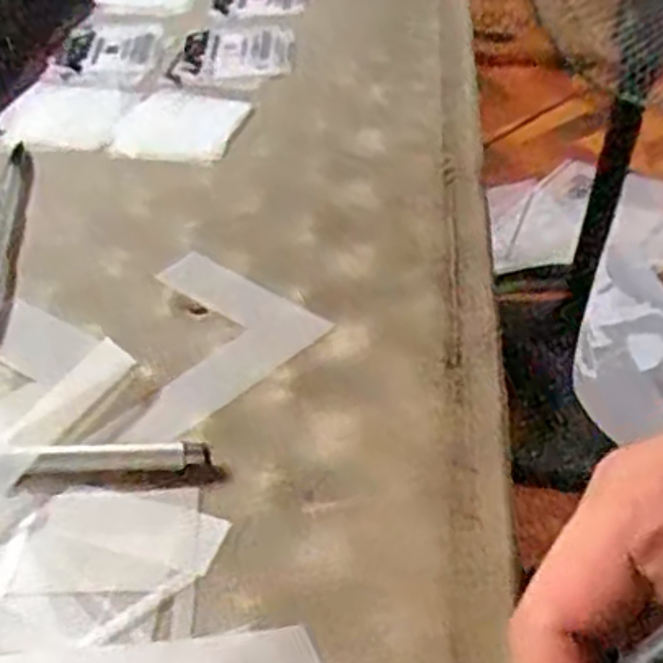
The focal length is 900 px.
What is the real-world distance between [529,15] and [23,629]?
8.065 ft

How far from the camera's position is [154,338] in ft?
1.014

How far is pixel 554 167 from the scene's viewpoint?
204.4 cm

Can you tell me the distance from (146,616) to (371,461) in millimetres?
79

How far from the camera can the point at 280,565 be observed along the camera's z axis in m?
0.229

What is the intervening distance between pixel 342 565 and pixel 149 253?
16.7cm

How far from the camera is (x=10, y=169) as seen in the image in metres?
0.396

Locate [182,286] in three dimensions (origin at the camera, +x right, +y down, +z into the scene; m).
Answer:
(-0.055, -0.016, 0.331)

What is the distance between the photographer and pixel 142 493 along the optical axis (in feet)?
0.812

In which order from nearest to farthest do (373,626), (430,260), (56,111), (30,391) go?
(373,626)
(30,391)
(430,260)
(56,111)

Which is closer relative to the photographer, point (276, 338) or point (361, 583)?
point (361, 583)

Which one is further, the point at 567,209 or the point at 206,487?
the point at 567,209

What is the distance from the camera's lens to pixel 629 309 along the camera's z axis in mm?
1488

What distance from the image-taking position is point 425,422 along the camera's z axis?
0.275m

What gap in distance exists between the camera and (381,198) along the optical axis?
0.378 metres

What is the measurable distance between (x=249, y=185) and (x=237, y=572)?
20.2cm

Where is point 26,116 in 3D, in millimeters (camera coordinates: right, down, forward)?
(-148, -103, 443)

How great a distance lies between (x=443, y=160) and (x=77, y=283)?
16.0 centimetres

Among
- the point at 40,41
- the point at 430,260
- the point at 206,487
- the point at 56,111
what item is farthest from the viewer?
the point at 40,41

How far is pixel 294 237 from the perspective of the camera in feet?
1.175

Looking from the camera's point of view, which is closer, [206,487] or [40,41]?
[206,487]

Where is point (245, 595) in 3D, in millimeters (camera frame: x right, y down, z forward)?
(-21, 66, 220)
